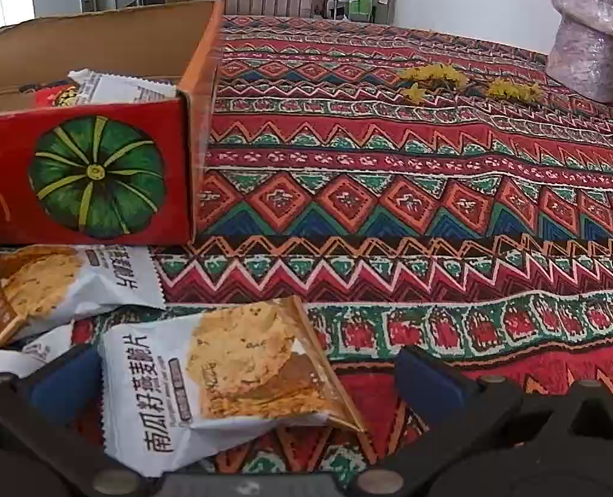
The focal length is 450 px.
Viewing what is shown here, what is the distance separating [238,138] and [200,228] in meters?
0.09

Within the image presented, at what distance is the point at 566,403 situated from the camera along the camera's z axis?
7.4 cm

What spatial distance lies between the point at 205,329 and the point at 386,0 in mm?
1985

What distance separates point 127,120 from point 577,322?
0.21 meters

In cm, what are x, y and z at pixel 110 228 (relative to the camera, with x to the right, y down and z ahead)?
(-8.3, -0.9, 17.8)

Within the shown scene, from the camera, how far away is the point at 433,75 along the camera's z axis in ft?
1.25

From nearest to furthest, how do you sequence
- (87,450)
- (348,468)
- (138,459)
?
(87,450) → (138,459) → (348,468)

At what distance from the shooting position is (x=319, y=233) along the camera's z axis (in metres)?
0.21

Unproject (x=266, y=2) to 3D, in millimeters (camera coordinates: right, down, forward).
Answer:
(-86, -615, 1004)

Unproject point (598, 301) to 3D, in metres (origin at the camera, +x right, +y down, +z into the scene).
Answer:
(0.149, 0.027, 0.192)

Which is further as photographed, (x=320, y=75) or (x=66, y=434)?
(x=320, y=75)

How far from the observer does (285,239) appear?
20.8cm

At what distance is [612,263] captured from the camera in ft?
0.72

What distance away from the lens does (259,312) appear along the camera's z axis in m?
0.14

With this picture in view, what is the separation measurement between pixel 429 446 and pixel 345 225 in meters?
0.16

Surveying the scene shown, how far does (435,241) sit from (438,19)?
1.35m

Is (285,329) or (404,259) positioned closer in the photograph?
(285,329)

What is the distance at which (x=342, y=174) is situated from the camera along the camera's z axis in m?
0.25

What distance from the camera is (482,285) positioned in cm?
19.5

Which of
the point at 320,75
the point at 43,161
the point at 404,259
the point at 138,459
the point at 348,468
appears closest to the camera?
the point at 138,459

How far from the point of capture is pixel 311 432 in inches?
5.35

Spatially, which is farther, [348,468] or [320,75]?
[320,75]

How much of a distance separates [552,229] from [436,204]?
74mm
